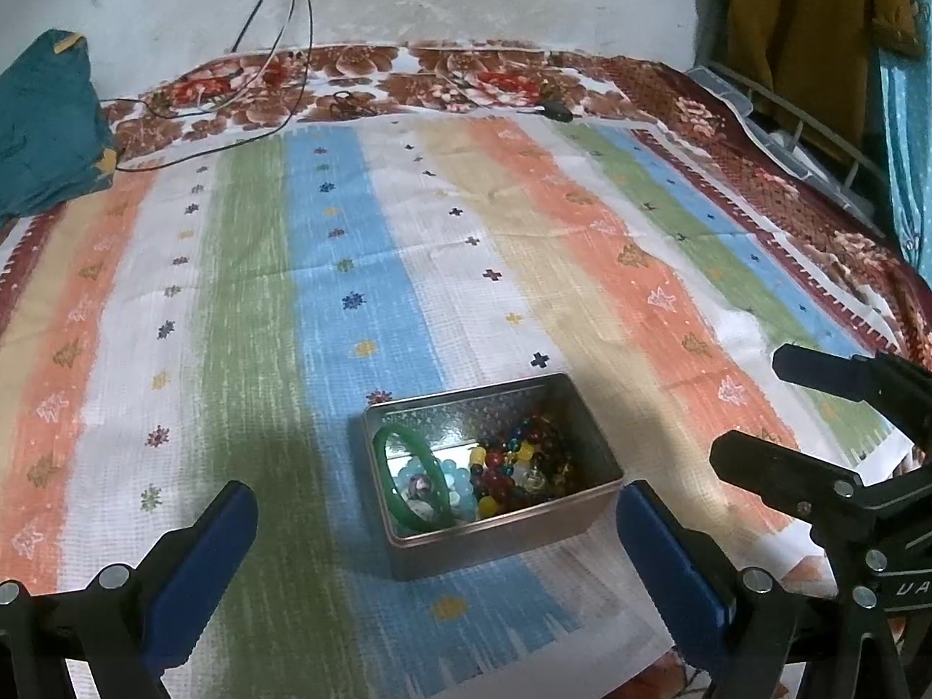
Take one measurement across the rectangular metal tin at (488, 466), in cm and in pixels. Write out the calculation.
Actual span ≈ 11.1 cm
Edge pixels: (472, 388), (508, 556)
Apparent span = √((508 - 472)² + (556 - 388)²) = 172 px
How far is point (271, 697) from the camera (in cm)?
19.0
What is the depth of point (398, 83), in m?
0.808
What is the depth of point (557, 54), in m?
0.946
